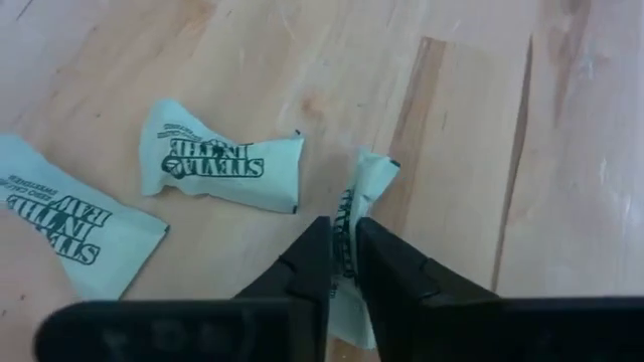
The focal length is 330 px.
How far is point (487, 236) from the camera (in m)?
0.110
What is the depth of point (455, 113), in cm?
12.4
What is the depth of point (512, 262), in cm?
10.8
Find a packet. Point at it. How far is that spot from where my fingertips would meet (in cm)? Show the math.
Where the fingertips would meet: at (351, 235), depth: about 10.9 cm
Packet: at (247, 174), depth: about 10.8 cm
Ahead = object depth - fingertip depth = 10.8 - 10.9 = -0.1 cm
Right of the fingertips: about -3.4 cm
Down from the fingertips: about -2.0 cm
Total distance = sqrt(ahead^2 + right^2 + down^2) = sqrt((-0.1)^2 + (-3.4)^2 + (-2.0)^2) = 3.9 cm
